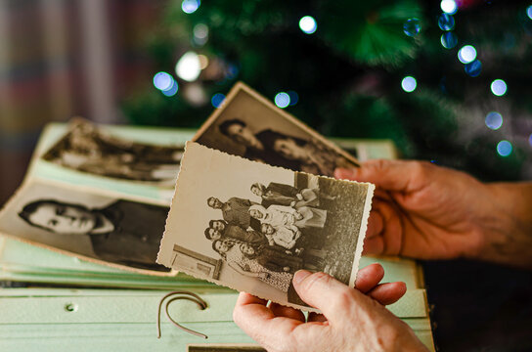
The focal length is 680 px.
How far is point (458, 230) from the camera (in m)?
0.547
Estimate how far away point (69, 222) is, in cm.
49.6
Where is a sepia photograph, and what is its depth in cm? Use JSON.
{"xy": [261, 224], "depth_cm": 43.7}
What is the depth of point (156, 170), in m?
0.567
